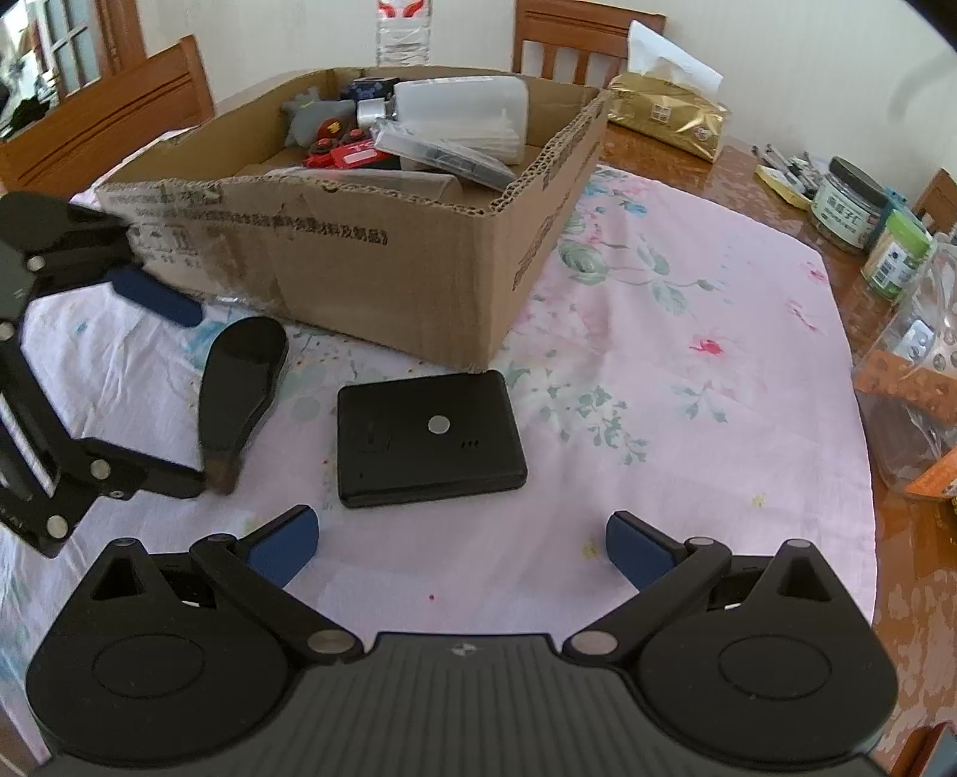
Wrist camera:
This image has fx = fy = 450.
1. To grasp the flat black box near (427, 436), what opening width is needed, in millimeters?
roughly 66mm
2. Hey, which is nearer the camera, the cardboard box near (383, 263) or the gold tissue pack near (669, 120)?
That's the cardboard box.
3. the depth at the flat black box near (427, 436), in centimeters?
It's 16.0cm away.
